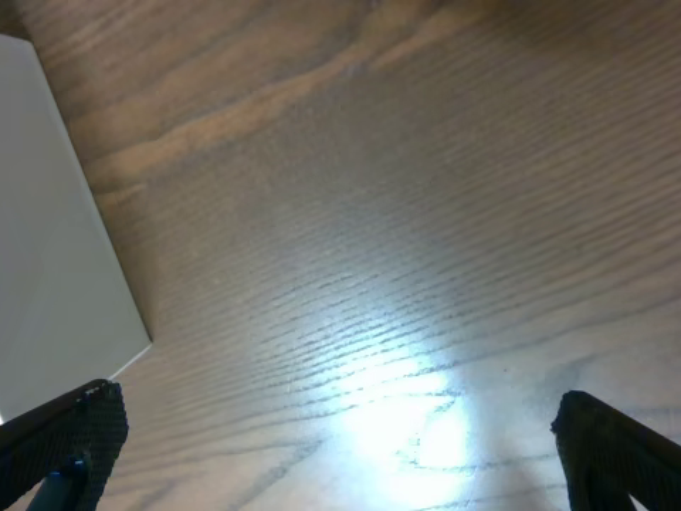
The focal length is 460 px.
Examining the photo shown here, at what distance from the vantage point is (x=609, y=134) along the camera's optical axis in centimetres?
21.7

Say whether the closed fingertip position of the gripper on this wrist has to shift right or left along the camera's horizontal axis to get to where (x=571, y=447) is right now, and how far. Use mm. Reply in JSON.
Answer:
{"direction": "right", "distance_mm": 47}

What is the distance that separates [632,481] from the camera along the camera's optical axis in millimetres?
74

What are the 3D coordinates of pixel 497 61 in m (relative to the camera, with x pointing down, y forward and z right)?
(-0.091, 0.216, 0.074)

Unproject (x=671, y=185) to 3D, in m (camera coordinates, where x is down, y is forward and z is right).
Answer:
(-0.033, 0.218, 0.158)

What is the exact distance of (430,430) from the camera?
0.27m

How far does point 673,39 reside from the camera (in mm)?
203

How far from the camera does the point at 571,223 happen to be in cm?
22.9

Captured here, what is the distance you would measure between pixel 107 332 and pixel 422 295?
0.567ft

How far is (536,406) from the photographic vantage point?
257 mm

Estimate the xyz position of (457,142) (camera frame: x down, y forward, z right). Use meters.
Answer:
(-0.056, 0.227, 0.058)

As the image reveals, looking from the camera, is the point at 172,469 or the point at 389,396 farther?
the point at 172,469

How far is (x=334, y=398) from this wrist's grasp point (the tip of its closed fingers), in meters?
0.18

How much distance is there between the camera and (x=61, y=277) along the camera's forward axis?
22.8 centimetres

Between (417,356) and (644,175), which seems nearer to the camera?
(644,175)

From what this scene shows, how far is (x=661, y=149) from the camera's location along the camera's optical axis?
0.706ft

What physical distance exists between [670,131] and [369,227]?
148mm

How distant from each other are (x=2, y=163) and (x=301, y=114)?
142mm

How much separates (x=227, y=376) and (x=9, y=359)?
119 mm

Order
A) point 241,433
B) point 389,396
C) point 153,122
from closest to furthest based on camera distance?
point 153,122
point 389,396
point 241,433

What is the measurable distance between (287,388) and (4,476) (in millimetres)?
218

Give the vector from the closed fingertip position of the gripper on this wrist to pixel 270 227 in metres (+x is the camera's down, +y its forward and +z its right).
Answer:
(-0.050, 0.157, -0.037)

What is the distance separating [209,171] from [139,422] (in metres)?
0.17

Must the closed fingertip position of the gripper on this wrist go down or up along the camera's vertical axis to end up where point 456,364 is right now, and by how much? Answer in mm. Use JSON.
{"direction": "down", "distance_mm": 26}

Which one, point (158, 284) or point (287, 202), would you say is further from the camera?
point (158, 284)

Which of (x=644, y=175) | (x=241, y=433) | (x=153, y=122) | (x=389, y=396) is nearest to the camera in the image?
(x=644, y=175)

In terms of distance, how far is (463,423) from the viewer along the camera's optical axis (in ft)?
0.87
